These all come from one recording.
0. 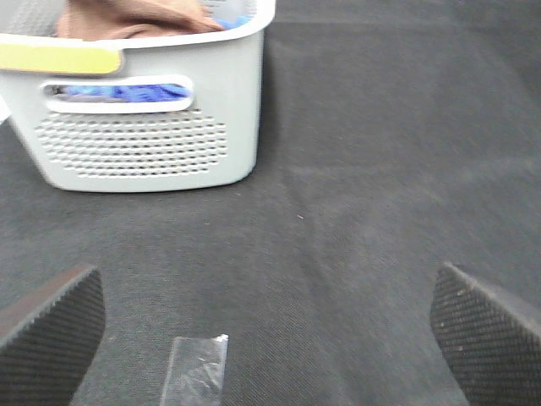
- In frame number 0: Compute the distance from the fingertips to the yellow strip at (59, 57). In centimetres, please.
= 23.3
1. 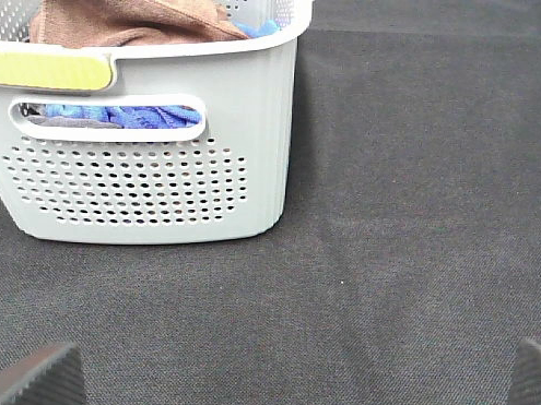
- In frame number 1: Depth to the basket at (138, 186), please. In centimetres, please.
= 37.2
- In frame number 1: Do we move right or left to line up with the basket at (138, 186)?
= left
